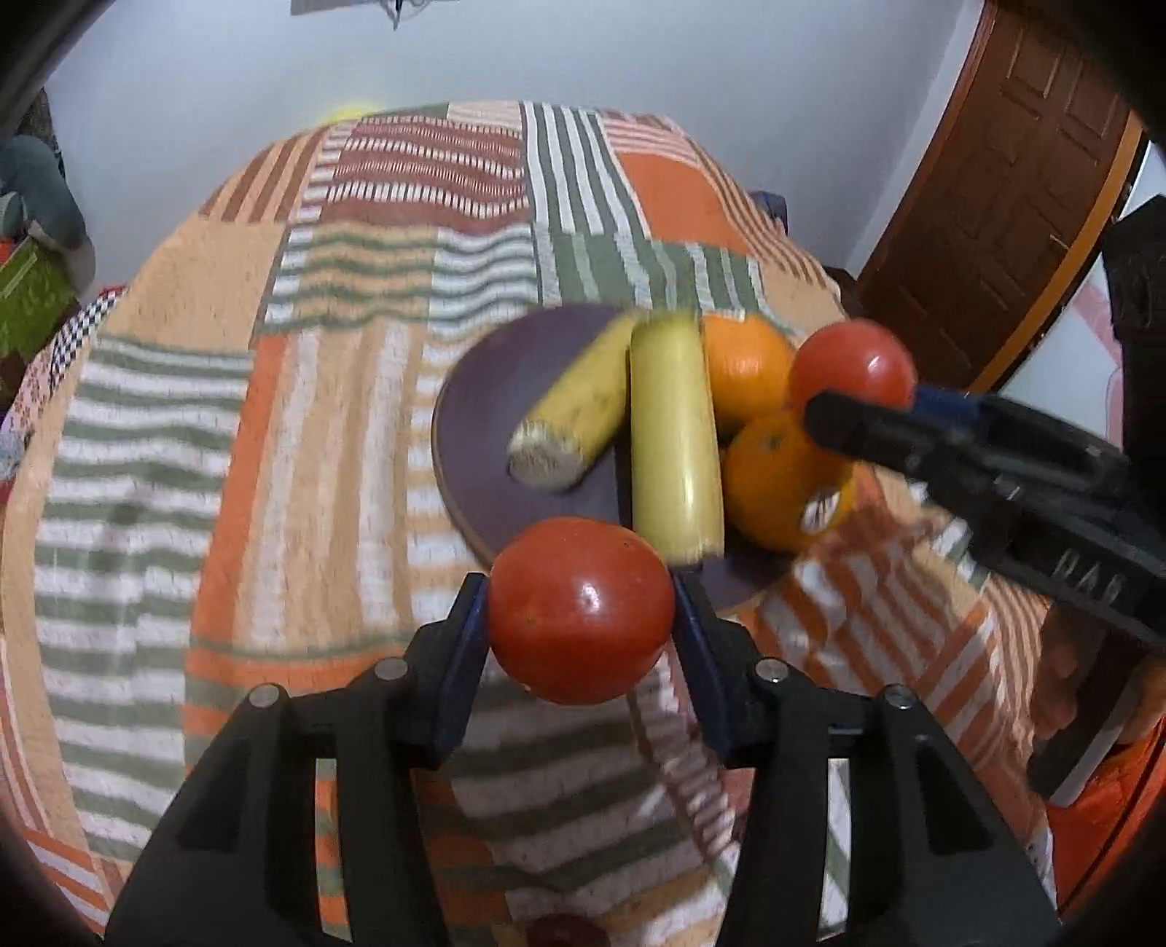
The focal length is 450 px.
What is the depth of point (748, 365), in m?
0.200
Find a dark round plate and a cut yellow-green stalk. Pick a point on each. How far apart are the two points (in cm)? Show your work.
Dark round plate: at (495, 382), depth ~ 21.3 cm
Cut yellow-green stalk: at (678, 511), depth ~ 16.3 cm
Offset in the image plane ~ 9.7 cm
Depth offset = 21.3 - 16.3 = 5.0 cm
Total distance = sqrt(offset in the image plane**2 + depth offset**2) = sqrt(9.7**2 + 5.0**2) = 10.9 cm
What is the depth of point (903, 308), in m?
1.553
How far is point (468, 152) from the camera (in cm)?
33.3
